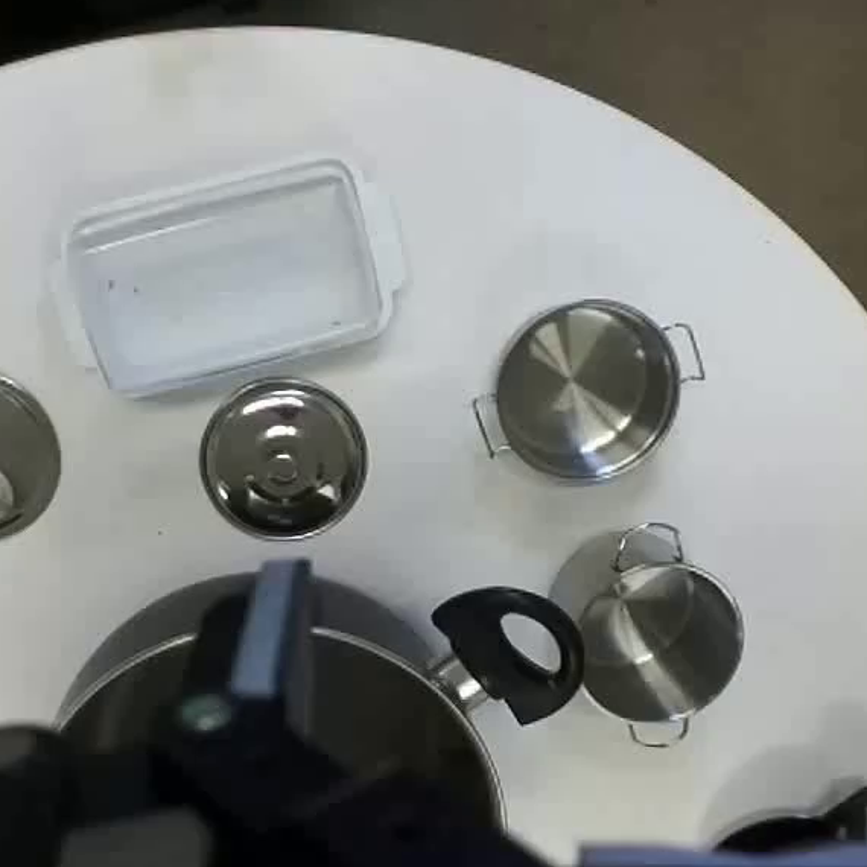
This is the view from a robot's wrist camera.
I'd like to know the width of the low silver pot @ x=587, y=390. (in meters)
0.097 m
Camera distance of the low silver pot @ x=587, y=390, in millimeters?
601 mm
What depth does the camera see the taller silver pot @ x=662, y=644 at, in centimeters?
62.0 cm
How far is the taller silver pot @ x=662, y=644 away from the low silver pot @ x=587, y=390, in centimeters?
14.8 cm
